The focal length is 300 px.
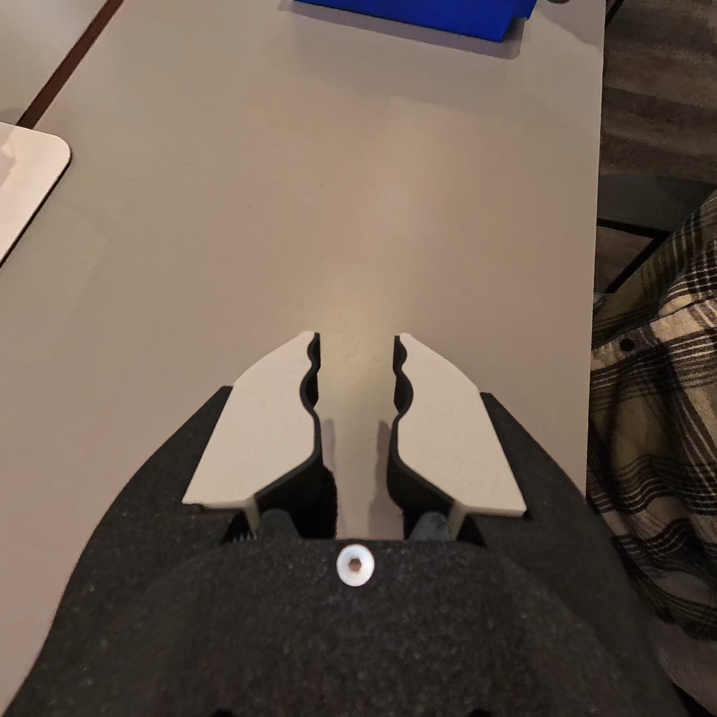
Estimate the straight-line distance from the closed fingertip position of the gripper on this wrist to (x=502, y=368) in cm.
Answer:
16.9

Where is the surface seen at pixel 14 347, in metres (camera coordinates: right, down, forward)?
(-0.285, -0.009, 0.250)

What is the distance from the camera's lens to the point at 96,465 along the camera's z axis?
228 millimetres

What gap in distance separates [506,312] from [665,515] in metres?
0.226

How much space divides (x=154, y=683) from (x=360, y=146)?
384 mm

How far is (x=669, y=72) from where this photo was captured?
1423 mm

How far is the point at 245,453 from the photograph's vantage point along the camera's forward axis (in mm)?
72

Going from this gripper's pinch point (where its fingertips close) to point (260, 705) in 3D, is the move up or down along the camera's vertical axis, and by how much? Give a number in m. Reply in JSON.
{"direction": "down", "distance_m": 0.052}

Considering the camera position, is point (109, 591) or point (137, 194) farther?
point (137, 194)

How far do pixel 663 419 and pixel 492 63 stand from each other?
16.71 inches

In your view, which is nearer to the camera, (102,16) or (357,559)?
(357,559)

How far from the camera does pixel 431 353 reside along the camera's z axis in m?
0.112

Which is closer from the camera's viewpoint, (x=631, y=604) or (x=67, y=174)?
(x=631, y=604)

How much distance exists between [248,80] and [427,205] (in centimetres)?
25.1

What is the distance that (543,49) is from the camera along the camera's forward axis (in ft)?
1.191

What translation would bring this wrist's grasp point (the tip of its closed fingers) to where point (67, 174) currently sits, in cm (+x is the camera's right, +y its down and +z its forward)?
(-28.6, -17.2, 15.3)

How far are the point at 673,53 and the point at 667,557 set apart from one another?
2393 millimetres

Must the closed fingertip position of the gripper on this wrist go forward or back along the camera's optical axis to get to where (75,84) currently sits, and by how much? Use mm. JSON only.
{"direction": "forward", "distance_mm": 183}

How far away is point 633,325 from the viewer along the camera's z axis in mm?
335

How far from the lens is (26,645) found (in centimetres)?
19.7

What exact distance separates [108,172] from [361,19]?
0.348m

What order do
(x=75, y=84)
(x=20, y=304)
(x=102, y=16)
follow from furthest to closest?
(x=102, y=16), (x=75, y=84), (x=20, y=304)

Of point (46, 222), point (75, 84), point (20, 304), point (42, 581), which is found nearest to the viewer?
point (42, 581)

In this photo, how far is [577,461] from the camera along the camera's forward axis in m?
0.238

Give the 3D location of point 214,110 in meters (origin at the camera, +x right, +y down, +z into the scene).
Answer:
(-0.155, -0.267, 0.324)

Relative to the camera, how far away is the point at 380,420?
0.796 ft

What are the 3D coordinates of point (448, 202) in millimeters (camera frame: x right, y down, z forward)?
(90, -156, 301)
